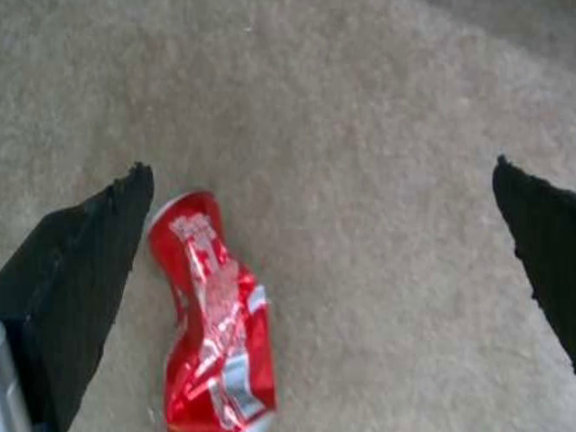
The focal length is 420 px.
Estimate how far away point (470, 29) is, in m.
0.454
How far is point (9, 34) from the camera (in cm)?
32.4
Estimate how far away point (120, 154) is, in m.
0.321
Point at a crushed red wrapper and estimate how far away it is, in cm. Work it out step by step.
Position in the image: (217, 320)
Edge pixels: (176, 326), (269, 317)
Apparent size = sqrt((269 - 176)^2 + (326 - 317)^2) = 93 px
Physical size: about 6.1 cm
Depth = focal length * physical size / apparent size = 420 * 6.1 / 93 = 27.5 cm
